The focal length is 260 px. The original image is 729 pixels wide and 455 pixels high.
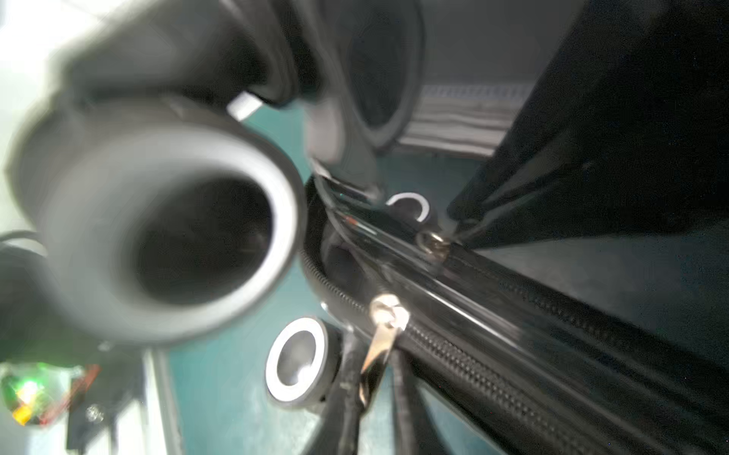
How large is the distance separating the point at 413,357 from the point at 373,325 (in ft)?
0.059

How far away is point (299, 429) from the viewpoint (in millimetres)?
194

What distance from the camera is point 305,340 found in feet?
0.625

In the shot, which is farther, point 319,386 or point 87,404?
point 87,404

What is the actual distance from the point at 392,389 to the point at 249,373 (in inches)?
8.22

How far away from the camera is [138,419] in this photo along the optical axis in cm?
23.6

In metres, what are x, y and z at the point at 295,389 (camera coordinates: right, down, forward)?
(-0.046, 0.102, 0.171)

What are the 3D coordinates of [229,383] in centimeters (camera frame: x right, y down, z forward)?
(-12.3, 13.3, 23.2)

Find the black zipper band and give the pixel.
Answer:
[493,385]

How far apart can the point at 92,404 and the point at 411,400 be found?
36.5 cm

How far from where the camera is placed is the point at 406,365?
8.4 centimetres

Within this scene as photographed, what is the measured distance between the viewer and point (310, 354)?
0.613ft

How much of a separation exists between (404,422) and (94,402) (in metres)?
0.365

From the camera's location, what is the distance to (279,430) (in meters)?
0.198

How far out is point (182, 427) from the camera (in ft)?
0.730

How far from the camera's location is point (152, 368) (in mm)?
264
